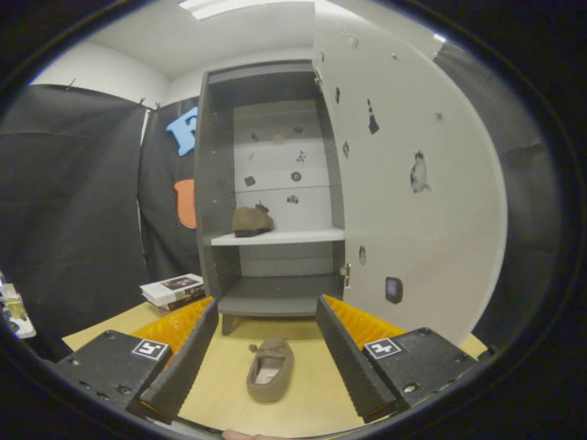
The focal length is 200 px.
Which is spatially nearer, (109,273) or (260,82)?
(260,82)

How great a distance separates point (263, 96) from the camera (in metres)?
0.643

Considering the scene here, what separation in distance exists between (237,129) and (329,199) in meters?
0.496

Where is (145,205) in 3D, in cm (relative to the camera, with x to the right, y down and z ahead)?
(-83.5, -11.0, 91.9)

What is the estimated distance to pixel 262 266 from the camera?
728 mm

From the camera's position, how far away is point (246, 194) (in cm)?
73.8

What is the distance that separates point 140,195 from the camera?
919 mm

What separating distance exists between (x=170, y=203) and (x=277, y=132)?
702 mm

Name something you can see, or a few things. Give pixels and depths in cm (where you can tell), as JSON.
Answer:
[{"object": "wooden table", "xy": [306, 392]}, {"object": "shoe cabinet", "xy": [208, 183], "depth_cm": 50.4}]

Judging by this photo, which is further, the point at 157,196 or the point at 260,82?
the point at 157,196

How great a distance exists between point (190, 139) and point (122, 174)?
1.517ft

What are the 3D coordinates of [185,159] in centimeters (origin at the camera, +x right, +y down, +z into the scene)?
(-57.1, -38.7, 93.0)

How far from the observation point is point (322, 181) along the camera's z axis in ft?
2.375

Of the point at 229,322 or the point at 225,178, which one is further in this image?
the point at 225,178

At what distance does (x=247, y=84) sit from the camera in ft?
1.697

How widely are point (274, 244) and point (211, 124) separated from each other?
52.1 centimetres

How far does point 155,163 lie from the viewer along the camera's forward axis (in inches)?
36.04

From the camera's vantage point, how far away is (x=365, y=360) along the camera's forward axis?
67mm
